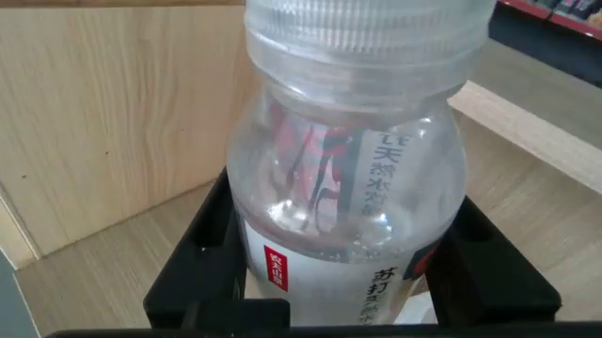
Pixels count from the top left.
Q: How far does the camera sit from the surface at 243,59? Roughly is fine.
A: 37 cm.
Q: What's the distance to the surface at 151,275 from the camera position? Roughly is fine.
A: 32 cm.
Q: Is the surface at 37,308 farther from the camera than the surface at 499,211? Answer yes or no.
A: No.
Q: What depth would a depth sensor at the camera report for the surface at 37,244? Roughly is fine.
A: 31 cm.
